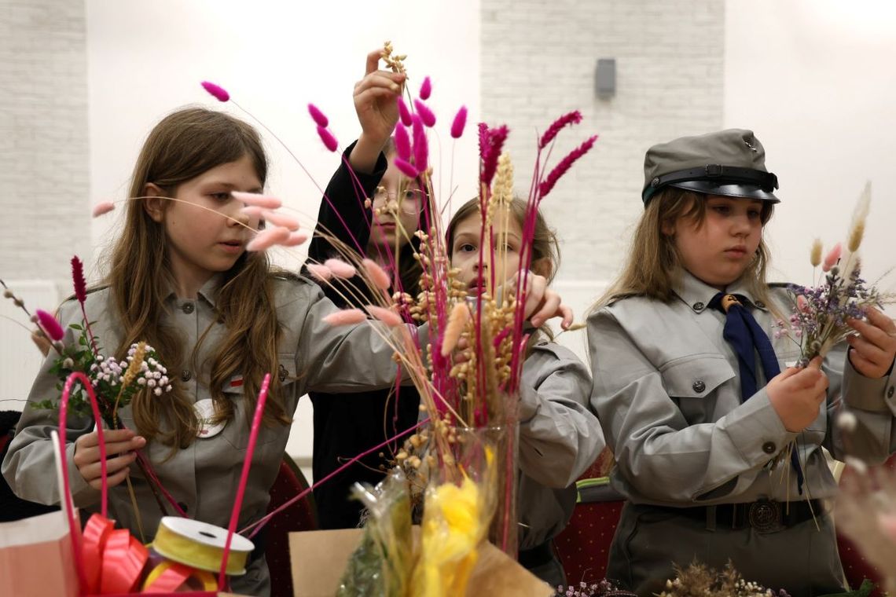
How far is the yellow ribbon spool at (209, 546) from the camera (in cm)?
111.4
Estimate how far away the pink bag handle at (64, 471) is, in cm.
114.4
